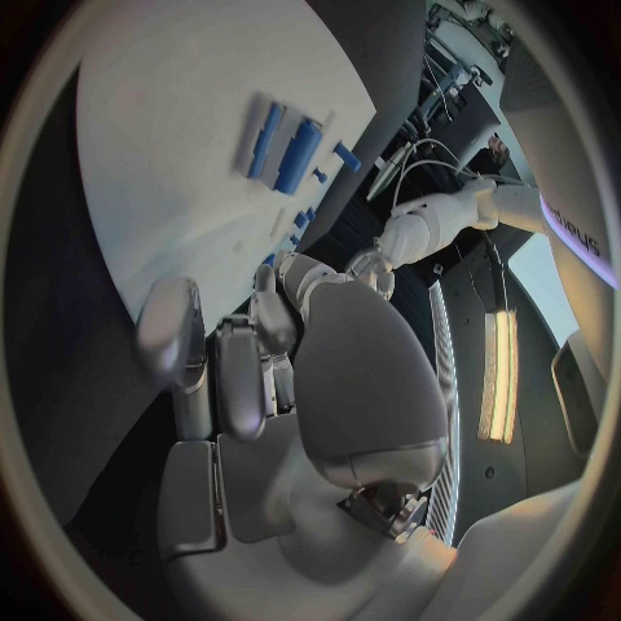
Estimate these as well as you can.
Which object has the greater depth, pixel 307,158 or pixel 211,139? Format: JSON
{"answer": "pixel 307,158"}
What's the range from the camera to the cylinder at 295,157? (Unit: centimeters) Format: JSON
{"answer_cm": 13.1}
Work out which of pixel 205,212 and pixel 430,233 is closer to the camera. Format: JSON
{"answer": "pixel 205,212"}
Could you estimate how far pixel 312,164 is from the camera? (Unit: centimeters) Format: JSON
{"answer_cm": 20.2}
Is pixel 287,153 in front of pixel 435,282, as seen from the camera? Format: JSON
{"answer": true}
